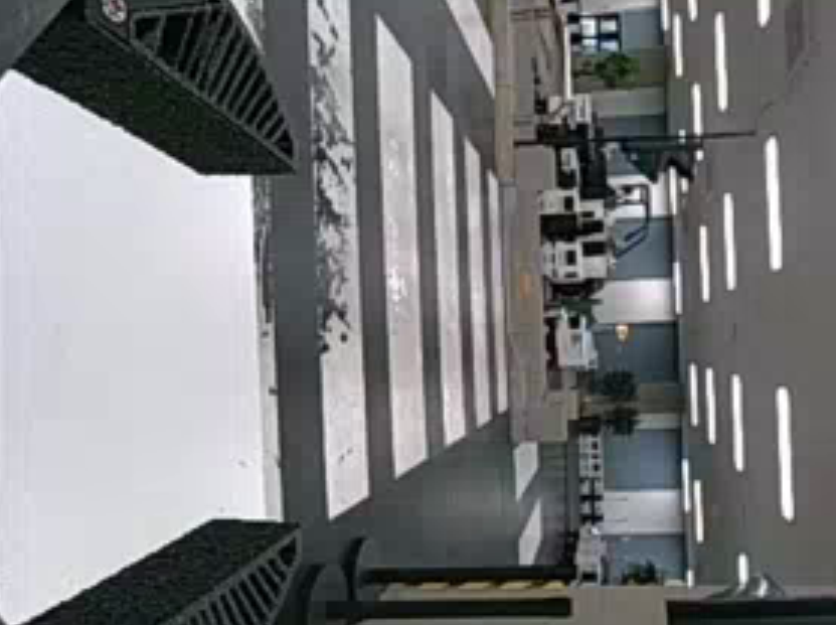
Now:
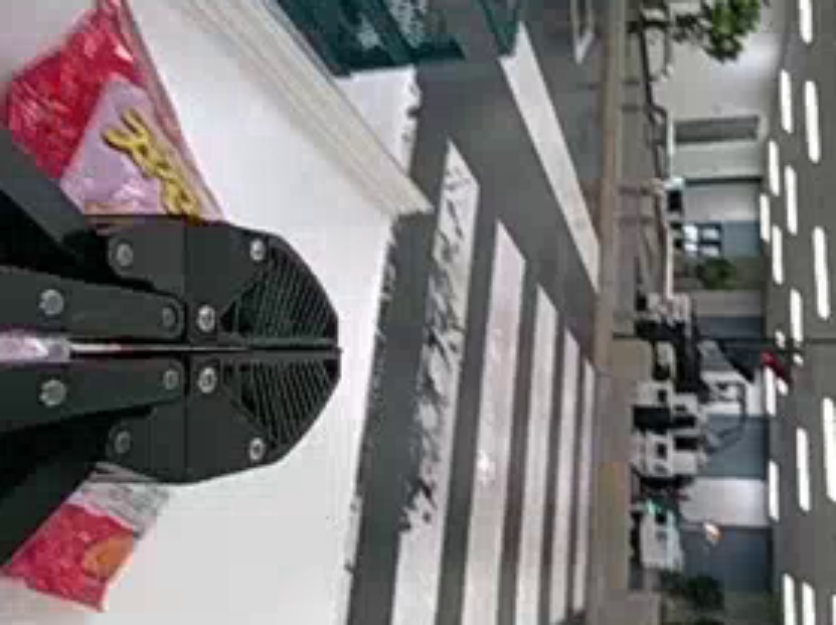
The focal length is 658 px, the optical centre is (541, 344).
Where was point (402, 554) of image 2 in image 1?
[324, 374]
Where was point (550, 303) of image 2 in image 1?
[445, 110]
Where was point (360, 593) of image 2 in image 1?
[287, 414]
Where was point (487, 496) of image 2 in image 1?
[401, 312]
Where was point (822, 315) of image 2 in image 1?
[722, 107]
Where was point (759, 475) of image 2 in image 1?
[664, 274]
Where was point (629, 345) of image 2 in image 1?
[532, 152]
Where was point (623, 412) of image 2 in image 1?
[530, 222]
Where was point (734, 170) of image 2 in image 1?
out of view
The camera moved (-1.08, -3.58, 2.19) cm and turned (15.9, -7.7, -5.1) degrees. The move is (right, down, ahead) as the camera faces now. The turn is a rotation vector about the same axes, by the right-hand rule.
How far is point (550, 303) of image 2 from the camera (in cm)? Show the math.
In image 1: (445, 110)
Lens distortion: small
Without the rotation = (445, 110) rotated by (-15.9, 7.7, 5.1) degrees = (549, 300)
Parallax in y = 300 - 303 = -3 px, too small to triangulate
Depth by eye ≈ 468.3 cm
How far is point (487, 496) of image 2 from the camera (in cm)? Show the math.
In image 1: (401, 312)
Lens distortion: small
Without the rotation = (401, 312) rotated by (-15.9, 7.7, 5.1) degrees = (485, 488)
Parallax in y = 488 - 496 = -8 px, too small to triangulate
Depth by eye ≈ 331.7 cm
